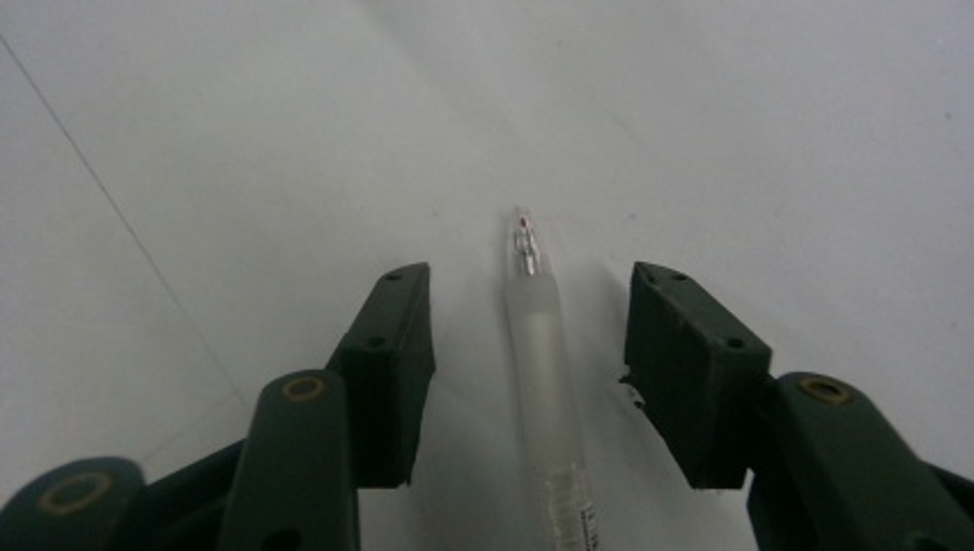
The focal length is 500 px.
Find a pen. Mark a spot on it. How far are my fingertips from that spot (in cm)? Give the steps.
Where the fingertips would meet: at (525, 312), depth ~ 11.2 cm
Pen: at (550, 416), depth ~ 10.6 cm
Forward = object depth - fingertip depth = 10.6 - 11.2 = -0.6 cm
Right of the fingertips ~ 0.5 cm
Down from the fingertips ~ 2.2 cm
Straight-line distance = sqrt(forward**2 + right**2 + down**2) = sqrt((-0.6)**2 + 0.5**2 + 2.2**2) = 2.3 cm
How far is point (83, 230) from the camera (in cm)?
11.9
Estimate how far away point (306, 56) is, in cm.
12.5
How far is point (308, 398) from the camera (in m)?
0.07
